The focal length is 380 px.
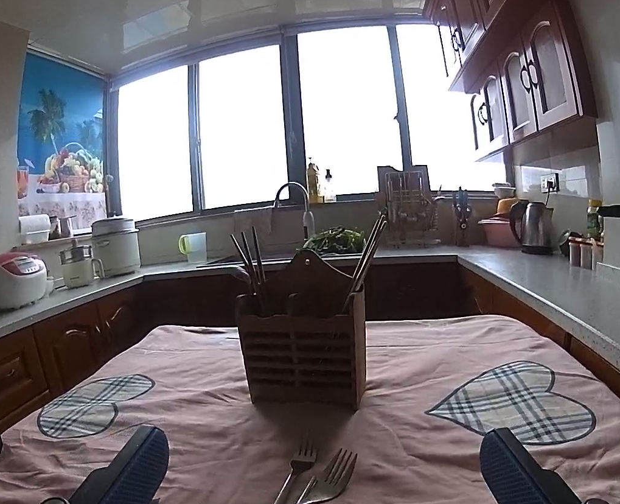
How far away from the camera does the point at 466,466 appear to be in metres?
0.28

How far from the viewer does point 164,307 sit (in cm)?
169.0

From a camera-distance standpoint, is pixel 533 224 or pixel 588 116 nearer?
pixel 588 116

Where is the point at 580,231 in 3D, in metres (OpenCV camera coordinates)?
(1.101, -0.136, 1.256)

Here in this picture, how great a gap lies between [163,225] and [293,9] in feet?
5.25

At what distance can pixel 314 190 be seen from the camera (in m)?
2.10

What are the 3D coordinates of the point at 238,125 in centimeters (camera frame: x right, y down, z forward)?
(-46.6, -85.2, 236.4)

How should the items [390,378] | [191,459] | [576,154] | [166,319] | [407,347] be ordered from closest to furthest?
[191,459]
[390,378]
[407,347]
[576,154]
[166,319]

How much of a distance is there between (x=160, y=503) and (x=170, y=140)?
2.55 meters

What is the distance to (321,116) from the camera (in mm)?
2275

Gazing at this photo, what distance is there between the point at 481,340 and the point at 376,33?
2257mm

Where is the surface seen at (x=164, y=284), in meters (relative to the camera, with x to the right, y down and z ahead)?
(-0.687, 0.135, 1.679)

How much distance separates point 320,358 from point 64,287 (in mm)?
1654

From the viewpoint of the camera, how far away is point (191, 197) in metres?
2.43

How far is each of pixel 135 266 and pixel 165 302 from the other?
355 mm

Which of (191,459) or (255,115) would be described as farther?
(255,115)

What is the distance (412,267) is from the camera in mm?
1487

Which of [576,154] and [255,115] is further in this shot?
[255,115]

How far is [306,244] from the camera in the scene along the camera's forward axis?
1841 millimetres

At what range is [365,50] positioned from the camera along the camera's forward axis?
2.19 m

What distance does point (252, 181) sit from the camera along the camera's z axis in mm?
2376

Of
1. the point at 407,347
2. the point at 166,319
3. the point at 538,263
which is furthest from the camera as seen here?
the point at 166,319

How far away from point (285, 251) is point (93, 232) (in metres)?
1.07
